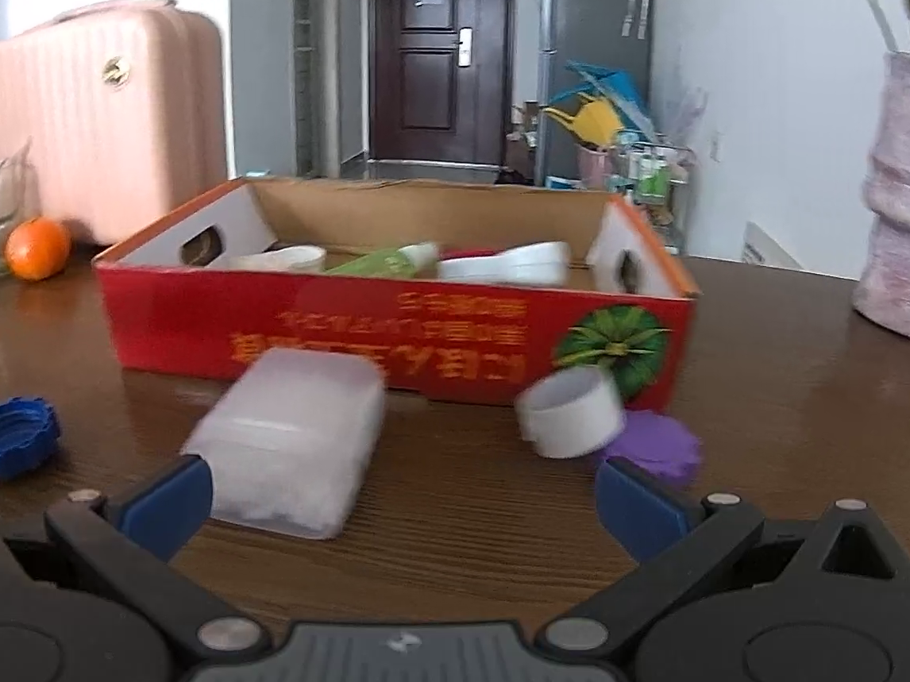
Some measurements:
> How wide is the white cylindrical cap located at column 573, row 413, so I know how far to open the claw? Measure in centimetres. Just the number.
4.7
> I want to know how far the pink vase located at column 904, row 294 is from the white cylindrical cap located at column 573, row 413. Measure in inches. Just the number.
15.3
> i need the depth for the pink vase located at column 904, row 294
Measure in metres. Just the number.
0.377
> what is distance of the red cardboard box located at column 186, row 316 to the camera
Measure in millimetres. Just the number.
311
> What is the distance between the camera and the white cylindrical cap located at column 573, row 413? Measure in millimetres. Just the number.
248
